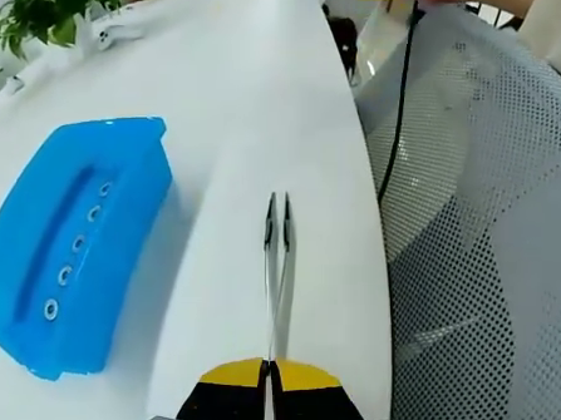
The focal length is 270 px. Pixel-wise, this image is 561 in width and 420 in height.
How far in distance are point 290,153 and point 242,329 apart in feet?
0.466

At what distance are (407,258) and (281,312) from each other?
0.103m

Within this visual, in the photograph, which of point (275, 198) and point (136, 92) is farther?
point (136, 92)

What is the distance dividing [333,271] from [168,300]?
102 mm

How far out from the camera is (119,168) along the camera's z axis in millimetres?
194

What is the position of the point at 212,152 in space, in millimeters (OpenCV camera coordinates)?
(-57, -49, 215)

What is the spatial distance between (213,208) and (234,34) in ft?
1.334

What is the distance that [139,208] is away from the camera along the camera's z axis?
15.1 cm

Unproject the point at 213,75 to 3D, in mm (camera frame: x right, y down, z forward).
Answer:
(-83, -174, 302)

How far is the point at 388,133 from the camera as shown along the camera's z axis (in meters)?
0.237

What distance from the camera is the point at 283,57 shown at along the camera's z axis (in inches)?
13.45

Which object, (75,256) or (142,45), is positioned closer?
(75,256)

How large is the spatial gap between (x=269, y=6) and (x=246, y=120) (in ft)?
2.003

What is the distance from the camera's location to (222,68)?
1.035ft

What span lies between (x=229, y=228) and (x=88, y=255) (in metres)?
0.092

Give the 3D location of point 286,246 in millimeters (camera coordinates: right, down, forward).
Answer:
(4, 23, 165)

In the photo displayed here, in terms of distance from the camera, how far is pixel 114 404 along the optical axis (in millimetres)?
99

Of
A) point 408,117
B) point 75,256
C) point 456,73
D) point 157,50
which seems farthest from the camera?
point 157,50

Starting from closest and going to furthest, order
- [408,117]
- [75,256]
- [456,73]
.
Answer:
[75,256] < [456,73] < [408,117]

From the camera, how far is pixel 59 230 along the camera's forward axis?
0.159 meters

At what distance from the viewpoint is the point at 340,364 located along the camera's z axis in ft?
0.408

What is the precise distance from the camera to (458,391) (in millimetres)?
102

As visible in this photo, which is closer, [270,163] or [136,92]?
[270,163]
